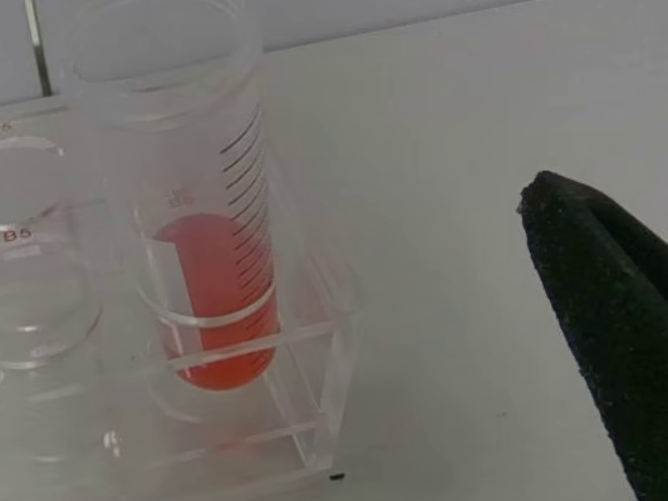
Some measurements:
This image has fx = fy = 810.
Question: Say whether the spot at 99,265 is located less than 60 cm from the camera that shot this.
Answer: yes

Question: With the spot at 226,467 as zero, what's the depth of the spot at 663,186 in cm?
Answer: 10.2

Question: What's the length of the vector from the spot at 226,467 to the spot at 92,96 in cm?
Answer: 16.0

